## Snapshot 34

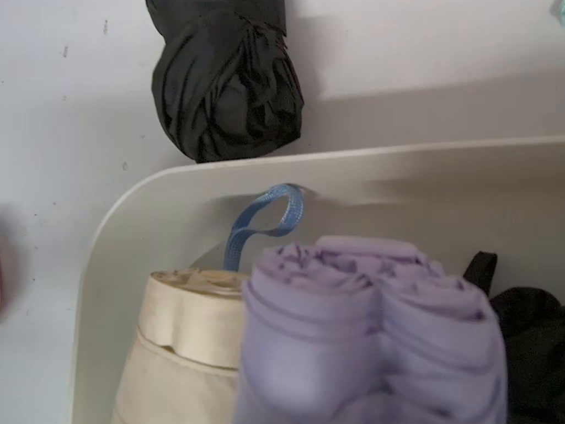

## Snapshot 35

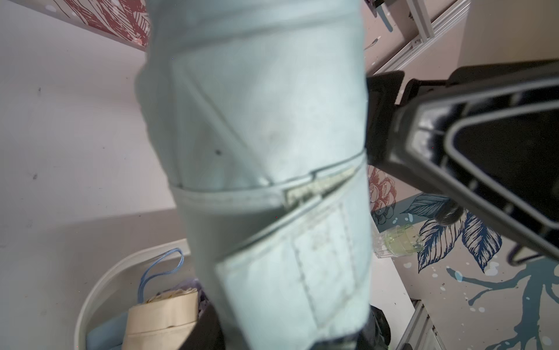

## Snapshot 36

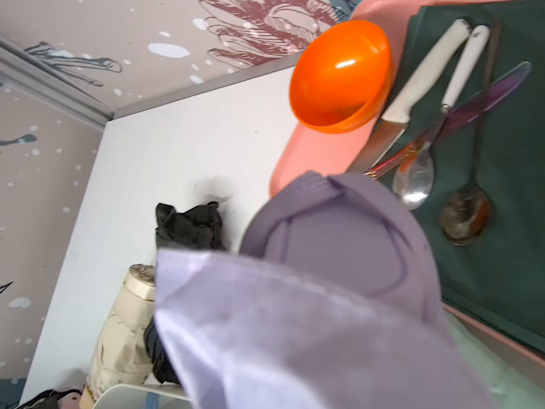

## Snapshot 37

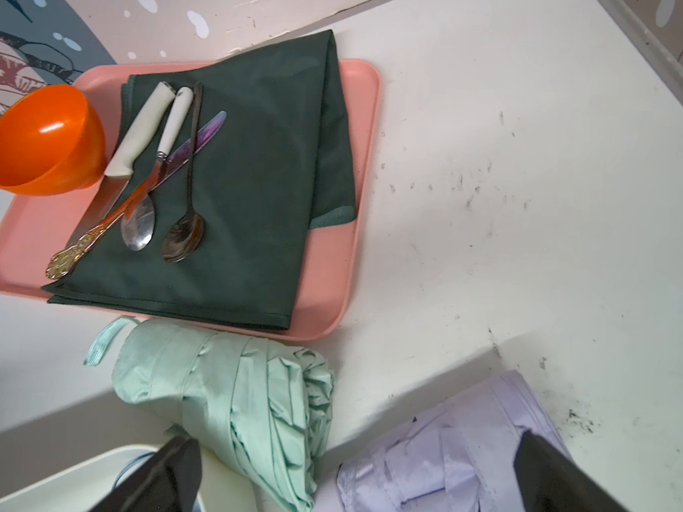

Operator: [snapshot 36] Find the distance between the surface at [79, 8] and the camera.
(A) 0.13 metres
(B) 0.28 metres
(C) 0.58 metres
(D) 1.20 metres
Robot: (C)
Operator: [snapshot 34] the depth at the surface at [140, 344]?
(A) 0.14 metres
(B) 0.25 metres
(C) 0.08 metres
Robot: (A)
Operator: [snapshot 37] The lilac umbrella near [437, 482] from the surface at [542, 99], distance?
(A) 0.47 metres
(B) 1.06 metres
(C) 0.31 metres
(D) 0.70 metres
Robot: (C)
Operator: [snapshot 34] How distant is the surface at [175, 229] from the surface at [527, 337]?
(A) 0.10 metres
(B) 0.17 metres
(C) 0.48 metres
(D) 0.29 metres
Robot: (B)
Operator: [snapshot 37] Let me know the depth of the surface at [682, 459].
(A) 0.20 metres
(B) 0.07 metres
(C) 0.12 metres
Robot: (A)
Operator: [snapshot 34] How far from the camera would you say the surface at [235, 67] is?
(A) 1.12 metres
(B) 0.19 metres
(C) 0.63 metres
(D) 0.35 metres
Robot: (B)
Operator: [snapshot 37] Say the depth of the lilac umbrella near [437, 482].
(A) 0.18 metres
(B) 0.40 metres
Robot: (A)
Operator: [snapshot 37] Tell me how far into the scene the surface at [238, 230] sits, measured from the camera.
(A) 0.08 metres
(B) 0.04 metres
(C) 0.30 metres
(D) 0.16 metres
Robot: (C)
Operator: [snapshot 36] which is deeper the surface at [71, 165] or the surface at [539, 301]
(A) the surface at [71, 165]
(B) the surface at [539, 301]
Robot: (A)
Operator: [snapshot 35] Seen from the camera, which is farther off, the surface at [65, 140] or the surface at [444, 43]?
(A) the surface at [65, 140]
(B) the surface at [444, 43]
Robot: (B)
